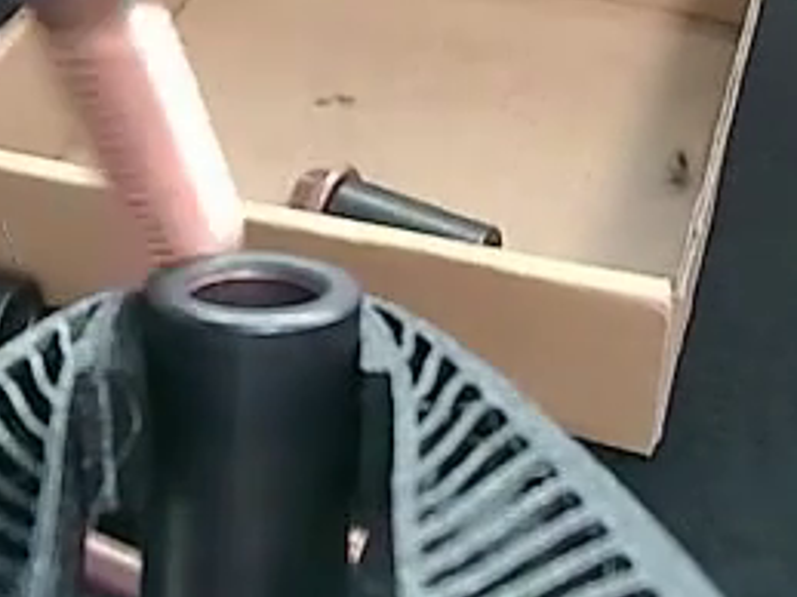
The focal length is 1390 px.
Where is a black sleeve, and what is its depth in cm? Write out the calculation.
Position in the image: (250, 460)
Endpoints: (148, 487), (354, 484)
Apparent size = sqrt((354 - 148)^2 + (487 - 484)^2) = 206 px
True size ≈ 1.8 cm
Distance = focal length * true size / apparent size = 1390 * 1.8 / 206 = 12.1 cm
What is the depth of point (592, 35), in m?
0.38
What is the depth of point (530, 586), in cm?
9.3
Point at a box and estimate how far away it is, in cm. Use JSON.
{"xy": [604, 309], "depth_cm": 24.8}
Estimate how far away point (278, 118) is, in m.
0.37
